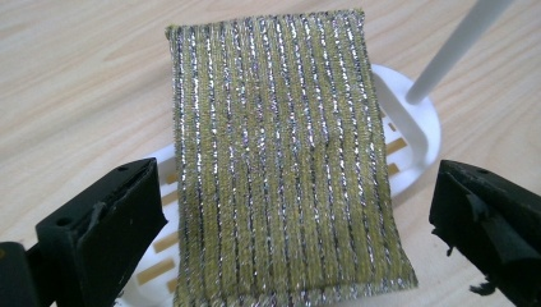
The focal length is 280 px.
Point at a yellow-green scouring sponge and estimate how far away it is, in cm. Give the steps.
Pixel: (281, 159)
Edges: (177, 168), (384, 154)
Span in the image = √((384 - 177)² + (168 - 154)²) = 207 px
Physical span ≈ 8.3 cm
Distance from the camera = focal length · physical span / span in the image = 280 · 8.3 / 207 = 11.2 cm
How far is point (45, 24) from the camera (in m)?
0.18
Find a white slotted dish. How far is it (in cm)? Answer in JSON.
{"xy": [414, 128], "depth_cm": 12.6}
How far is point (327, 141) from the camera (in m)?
0.11
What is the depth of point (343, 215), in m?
0.10
